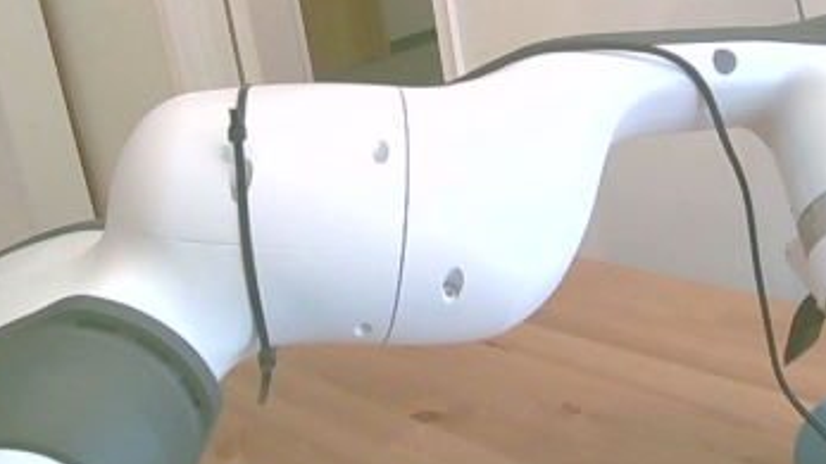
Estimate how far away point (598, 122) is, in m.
0.411
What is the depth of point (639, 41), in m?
0.461
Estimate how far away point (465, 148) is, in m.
0.363
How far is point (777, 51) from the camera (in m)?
0.485
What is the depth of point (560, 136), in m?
0.388
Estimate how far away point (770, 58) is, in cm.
48.2
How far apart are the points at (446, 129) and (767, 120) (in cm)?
21.5
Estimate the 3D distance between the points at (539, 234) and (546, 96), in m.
0.066
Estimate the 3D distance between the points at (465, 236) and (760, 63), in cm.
20.5
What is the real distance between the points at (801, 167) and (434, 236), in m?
0.220
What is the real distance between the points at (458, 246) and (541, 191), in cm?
4.1
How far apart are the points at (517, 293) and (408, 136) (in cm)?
7.5
